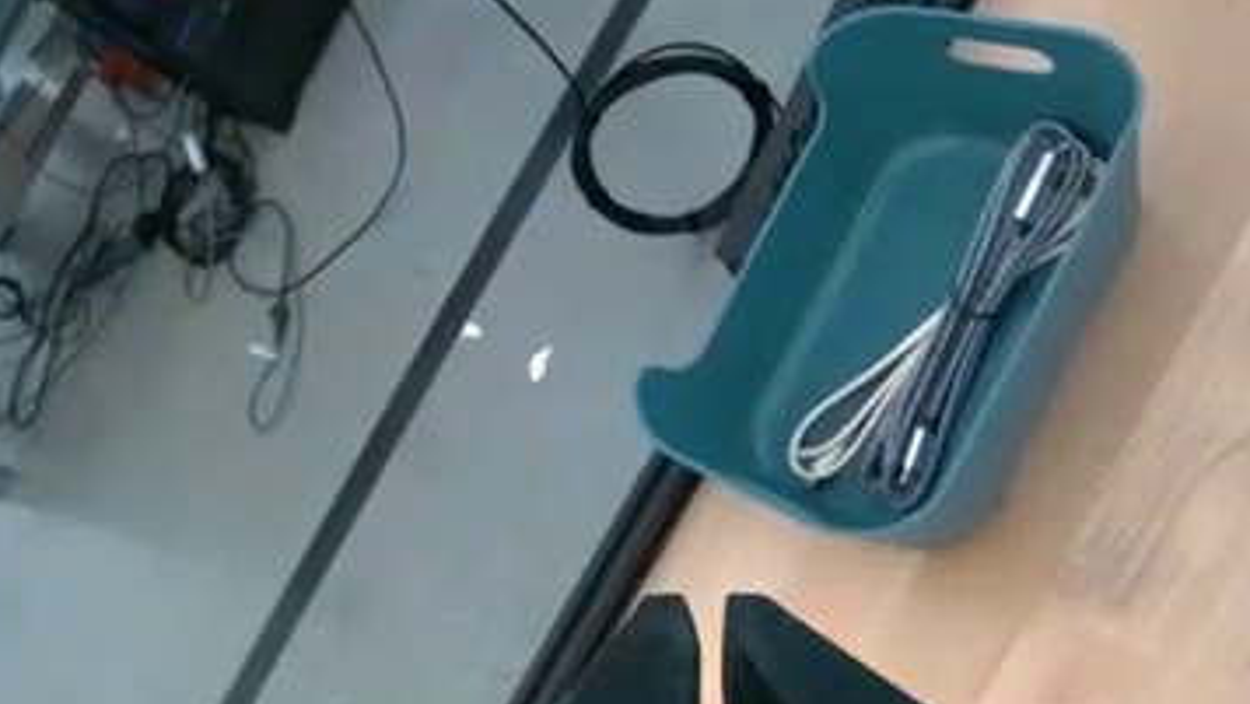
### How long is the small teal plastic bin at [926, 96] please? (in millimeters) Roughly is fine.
It measures roughly 212 mm.

